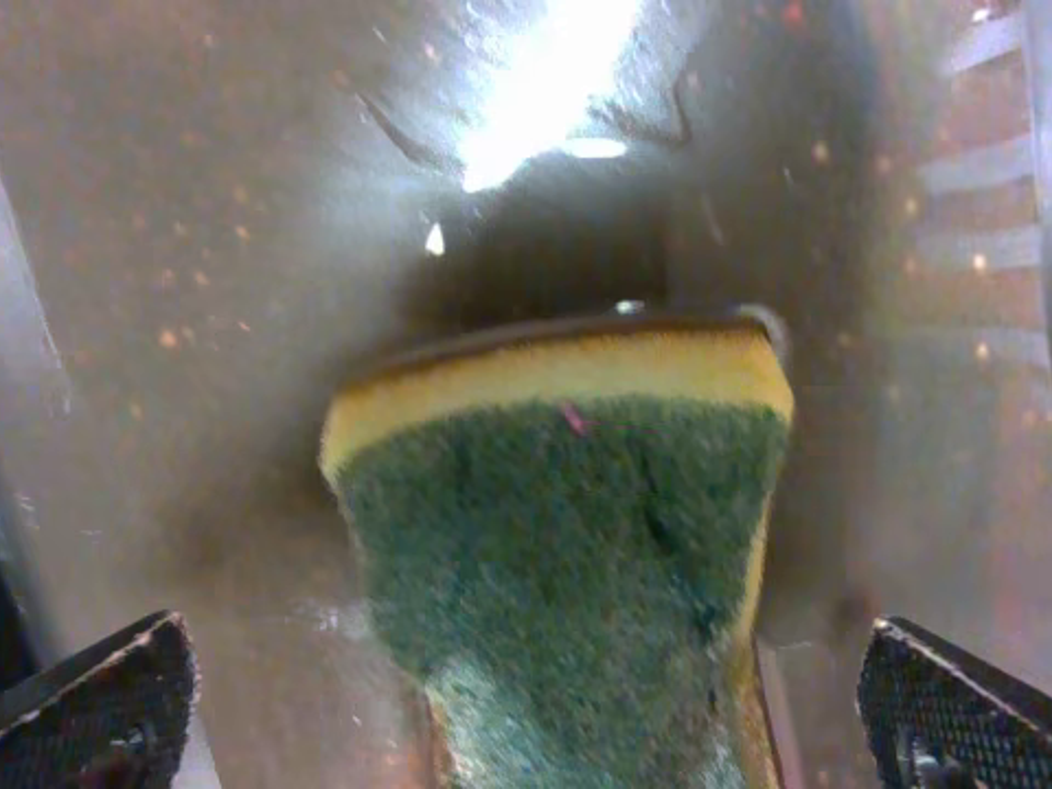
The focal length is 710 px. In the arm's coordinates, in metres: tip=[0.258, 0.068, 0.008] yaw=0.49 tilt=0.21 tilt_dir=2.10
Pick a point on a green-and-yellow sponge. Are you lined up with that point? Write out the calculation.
Green-and-yellow sponge: at (564, 529)
Going straight down, the gripper lands at: (522, 652)
Offset right in the picture: about 0.005 m
Offset up in the picture: about 0.021 m
Picture right, in the arm's axes = (cos(yaw), sin(yaw)) = (cos(0.49), sin(0.49)) = (0.882, 0.471)
Picture up, in the arm's axes = (-sin(yaw), cos(yaw)) = (-0.471, 0.882)
Move = offset right * picture right + offset up * picture up = 0.005 * (0.882, 0.471) + 0.021 * (-0.471, 0.882) = (-0.005, 0.021) m
Goal = tip + move = (0.258, 0.068) + (-0.005, 0.021) = (0.253, 0.089) m
Distance to move = sqrt((-0.005)^2 + 0.021^2) = 0.022 m
Lined up (within 0.02 m)? 0.022 >= 0.02, so no
